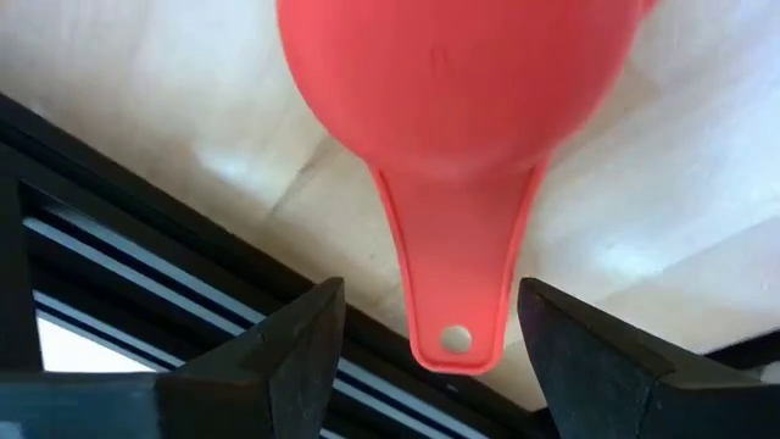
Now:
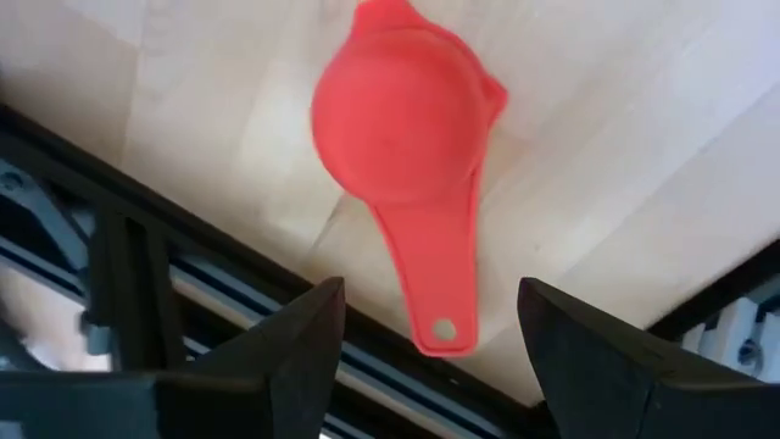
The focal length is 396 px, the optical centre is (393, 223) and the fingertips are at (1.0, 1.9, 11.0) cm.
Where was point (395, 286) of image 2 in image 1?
[392, 274]
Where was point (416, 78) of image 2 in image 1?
out of view
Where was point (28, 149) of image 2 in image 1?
out of view
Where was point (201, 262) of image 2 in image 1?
[84, 219]
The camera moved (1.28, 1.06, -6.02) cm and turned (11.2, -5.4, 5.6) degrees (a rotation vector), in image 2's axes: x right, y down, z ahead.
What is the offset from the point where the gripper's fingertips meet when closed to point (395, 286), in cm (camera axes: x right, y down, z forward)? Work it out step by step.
Match in image 1: (392, 274)
Lens distortion: small
With the camera's turn undone = (392, 274) rotated by (-11.2, 5.4, -5.6) degrees = (439, 354)
Disparity in y = 354 - 286 = 68 px
Pixels from centre = 354 - 223 = 131 px
Depth = (focal length × move down - pixels from centre × move ahead) / disparity = (396 × 1.06 - 131 × (-6.02)) / 68 = (419.76 - (-788.62)) / 68 = 1208.38 / 68 = 17.8 cm
Right of the camera = (x - centre x) × depth / focal length = (395 - 393) × 17.8 / 396 = 0.1 cm
Down from the camera = (y - centre y) × depth / focal length = (286 - 223) × 17.8 / 396 = 2.8 cm
From the fingertips = (right, down, depth) - fingertips = (0.1, 2.8, 17.8) - (1.0, 1.9, 11.0) = (-0.9, 0.9, 6.8) cm
Between the fingers? no
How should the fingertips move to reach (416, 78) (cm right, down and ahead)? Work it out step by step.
Match in image 1: out of view, so can't triangulate
Depth ≈ 10.7 cm
Right of the camera = (x - centre x) × depth / focal length = (416 - 393) × 10.7 / 396 = 0.6 cm
Down from the camera = (y - centre y) × depth / focal length = (78 - 223) × 10.7 / 396 = -3.9 cm
From the fingertips = (right, down, depth) - fingertips = (0.6, -3.9, 10.7) - (1.0, 1.9, 11.0) = (-0.4, -5.8, -0.3) cm
Between the fingers? no
